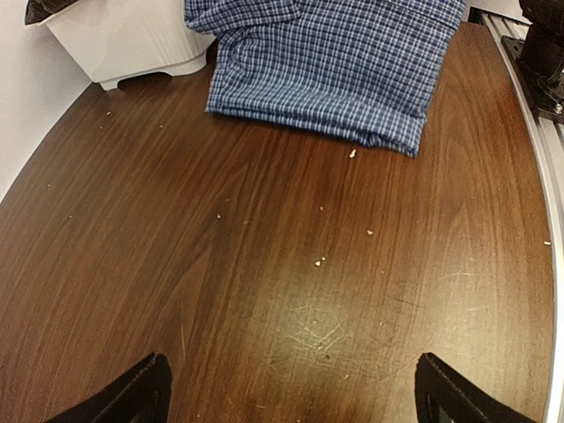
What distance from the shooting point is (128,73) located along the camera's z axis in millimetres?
372

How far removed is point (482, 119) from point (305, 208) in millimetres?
211

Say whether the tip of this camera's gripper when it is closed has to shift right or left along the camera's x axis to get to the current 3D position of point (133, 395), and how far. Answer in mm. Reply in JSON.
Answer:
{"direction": "left", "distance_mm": 46}

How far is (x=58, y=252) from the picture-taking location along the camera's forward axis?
0.25 meters

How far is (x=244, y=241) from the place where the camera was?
22.1cm

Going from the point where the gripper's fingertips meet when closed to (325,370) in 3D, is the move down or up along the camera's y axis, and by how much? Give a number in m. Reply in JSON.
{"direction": "down", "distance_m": 0.040}

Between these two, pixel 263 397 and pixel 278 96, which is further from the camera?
pixel 278 96

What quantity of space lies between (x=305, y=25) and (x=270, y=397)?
0.29 m

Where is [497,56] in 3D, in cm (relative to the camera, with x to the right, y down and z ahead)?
(29.7, -23.4, 30.7)

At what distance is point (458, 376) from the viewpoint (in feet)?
0.23

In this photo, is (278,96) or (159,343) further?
(278,96)

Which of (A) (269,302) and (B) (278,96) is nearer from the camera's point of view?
(A) (269,302)

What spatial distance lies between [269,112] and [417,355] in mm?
239

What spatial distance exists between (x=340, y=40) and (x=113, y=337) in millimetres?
309

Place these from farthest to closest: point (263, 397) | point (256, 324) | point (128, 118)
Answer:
point (128, 118) > point (256, 324) > point (263, 397)

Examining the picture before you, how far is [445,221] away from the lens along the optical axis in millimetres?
203

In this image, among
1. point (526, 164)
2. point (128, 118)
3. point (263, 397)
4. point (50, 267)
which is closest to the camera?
point (263, 397)

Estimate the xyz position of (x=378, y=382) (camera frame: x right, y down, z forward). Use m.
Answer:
(0.054, 0.099, 0.157)

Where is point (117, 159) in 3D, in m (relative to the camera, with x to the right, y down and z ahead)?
(-0.200, -0.071, 0.301)

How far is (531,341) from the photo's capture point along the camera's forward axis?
0.479ft

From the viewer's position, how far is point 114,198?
269mm

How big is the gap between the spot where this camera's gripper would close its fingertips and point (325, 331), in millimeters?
90

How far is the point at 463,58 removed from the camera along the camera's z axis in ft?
1.01

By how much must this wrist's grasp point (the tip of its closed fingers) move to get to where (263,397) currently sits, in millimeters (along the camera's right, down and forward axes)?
(-17, 58, 70)

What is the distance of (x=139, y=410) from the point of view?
72mm

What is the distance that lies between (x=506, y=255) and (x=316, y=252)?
0.478ft

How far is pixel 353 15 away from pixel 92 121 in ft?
1.27
